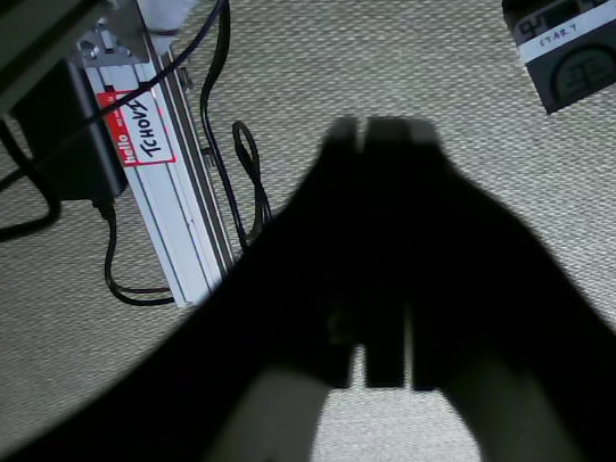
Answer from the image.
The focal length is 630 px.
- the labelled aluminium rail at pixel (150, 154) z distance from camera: 0.588 m.
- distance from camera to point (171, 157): 0.591 m.
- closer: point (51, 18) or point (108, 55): Point (51, 18).
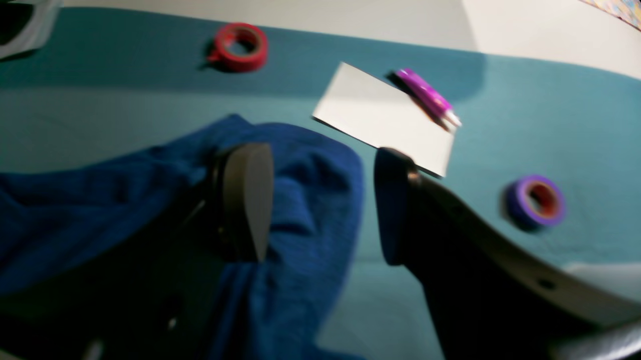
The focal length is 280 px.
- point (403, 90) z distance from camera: 0.280 m.
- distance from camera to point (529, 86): 0.315 m.
